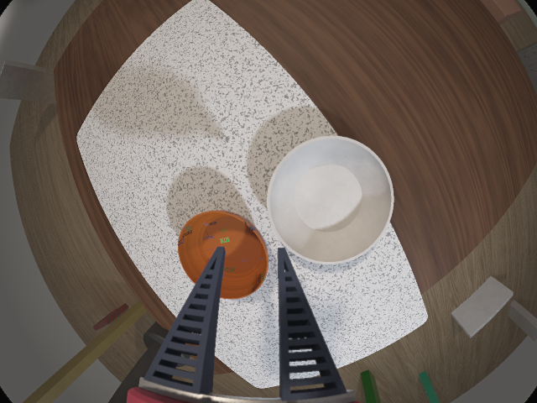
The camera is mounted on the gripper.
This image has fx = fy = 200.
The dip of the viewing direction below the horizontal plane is 77°.
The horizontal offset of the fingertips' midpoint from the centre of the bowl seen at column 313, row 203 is 6 cm.
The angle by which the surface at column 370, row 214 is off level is 48°.
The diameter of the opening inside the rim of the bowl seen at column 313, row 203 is 10 cm.
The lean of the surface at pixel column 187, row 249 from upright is 16°.
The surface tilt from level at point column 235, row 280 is 64°.
